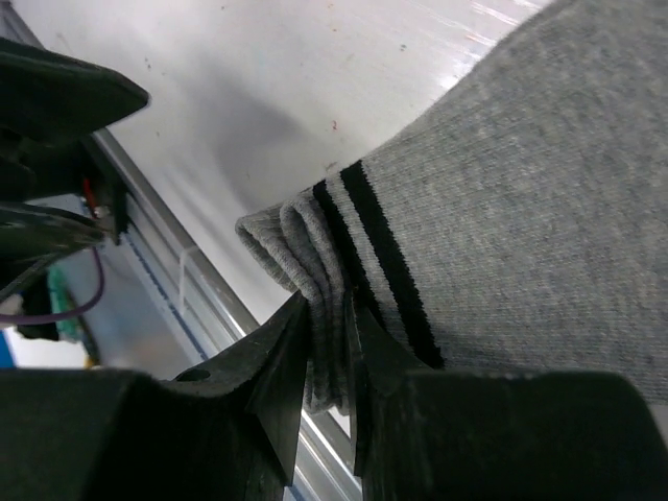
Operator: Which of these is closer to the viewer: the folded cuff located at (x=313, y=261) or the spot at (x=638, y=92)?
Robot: spot at (x=638, y=92)
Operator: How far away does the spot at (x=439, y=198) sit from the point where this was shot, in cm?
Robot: 10.6
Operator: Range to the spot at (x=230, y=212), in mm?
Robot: 216
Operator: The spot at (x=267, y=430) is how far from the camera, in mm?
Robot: 69
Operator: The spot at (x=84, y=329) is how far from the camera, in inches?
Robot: 27.7
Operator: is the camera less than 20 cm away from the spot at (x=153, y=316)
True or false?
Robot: False
